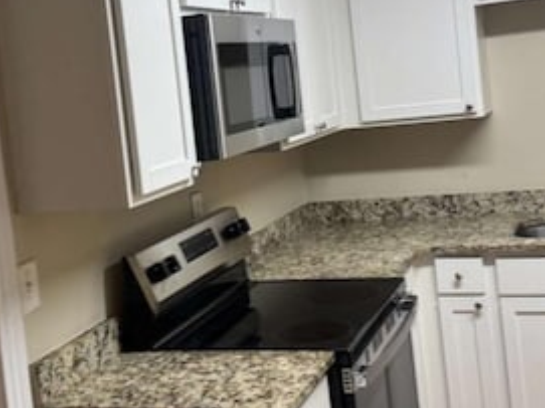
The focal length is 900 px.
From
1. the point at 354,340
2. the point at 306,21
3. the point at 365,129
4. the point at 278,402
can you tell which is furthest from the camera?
the point at 365,129

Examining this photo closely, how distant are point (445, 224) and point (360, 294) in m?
1.16

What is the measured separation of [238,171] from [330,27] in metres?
0.74

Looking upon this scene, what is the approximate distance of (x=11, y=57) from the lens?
2.12 meters

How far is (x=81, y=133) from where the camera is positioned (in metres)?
2.09

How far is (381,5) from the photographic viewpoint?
371cm

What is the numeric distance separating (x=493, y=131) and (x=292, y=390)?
223 cm

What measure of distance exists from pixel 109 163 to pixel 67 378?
0.60 meters

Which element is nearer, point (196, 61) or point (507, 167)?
point (196, 61)

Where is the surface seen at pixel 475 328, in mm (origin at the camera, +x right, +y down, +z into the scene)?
(766, 467, 3451)

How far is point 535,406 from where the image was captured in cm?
342

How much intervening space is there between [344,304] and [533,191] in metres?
1.51

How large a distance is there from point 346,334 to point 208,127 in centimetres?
67

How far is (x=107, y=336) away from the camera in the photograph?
98.7 inches

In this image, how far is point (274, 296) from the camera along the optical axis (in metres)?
3.01

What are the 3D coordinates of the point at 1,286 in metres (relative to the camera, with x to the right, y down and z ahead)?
(-0.64, 0.19, 2.10)

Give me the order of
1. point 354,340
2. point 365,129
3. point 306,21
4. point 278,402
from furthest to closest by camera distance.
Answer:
point 365,129 → point 306,21 → point 354,340 → point 278,402

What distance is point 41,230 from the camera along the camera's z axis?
2.28 m

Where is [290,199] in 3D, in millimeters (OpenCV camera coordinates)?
(81, -21, 4056)

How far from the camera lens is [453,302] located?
3.46m

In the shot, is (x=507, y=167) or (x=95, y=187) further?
(x=507, y=167)

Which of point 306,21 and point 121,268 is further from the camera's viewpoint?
point 306,21

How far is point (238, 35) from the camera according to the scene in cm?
255
